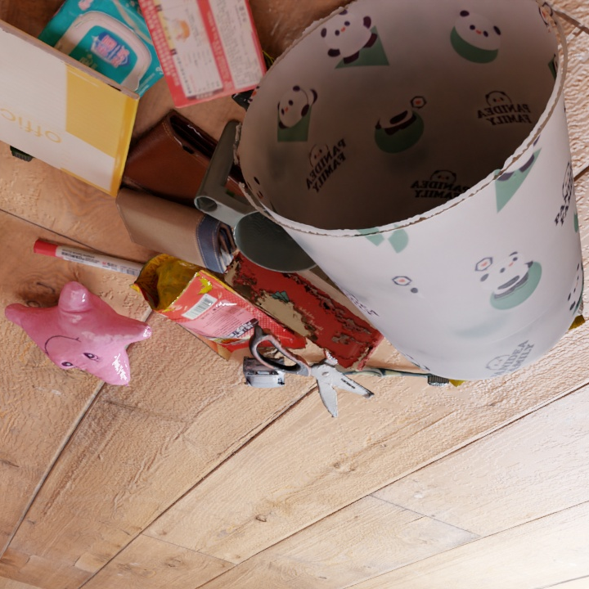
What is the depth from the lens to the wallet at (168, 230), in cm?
76.7
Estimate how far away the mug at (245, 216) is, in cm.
67.5
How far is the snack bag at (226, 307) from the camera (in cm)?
89.4
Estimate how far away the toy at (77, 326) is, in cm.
97.0
